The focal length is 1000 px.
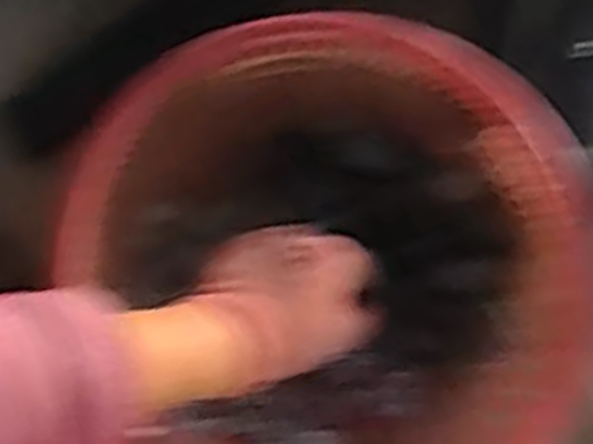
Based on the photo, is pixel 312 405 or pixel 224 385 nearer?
pixel 224 385

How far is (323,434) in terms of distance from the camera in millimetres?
623

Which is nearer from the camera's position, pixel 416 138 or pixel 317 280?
pixel 317 280

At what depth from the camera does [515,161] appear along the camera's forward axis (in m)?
0.61

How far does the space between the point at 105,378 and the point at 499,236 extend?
308mm

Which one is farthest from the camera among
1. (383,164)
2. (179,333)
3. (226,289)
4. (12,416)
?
(383,164)

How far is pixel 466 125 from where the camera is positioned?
0.62 meters

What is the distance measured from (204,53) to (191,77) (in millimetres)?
16

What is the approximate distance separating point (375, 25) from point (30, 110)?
0.24 meters

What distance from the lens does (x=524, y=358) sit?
0.60 m

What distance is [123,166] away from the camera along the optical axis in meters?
0.60

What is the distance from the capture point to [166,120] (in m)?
0.61

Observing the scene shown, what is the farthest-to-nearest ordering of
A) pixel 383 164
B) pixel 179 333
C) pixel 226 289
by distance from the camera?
1. pixel 383 164
2. pixel 226 289
3. pixel 179 333

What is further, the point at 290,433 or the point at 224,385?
the point at 290,433

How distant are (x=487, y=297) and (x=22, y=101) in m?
0.33

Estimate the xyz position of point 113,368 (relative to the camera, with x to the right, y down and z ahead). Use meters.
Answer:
(-0.082, 0.066, 0.449)

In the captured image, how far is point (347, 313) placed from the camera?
22.81 inches

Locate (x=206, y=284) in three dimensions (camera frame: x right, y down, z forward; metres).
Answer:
(-0.051, 0.035, 0.571)

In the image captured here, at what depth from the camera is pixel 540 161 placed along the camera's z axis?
60.3 centimetres

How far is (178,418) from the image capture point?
0.61m

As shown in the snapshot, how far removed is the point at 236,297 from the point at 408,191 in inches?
6.00

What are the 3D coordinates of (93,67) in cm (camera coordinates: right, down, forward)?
(-13.5, -10.3, 66.3)

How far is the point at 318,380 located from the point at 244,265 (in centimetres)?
10.4
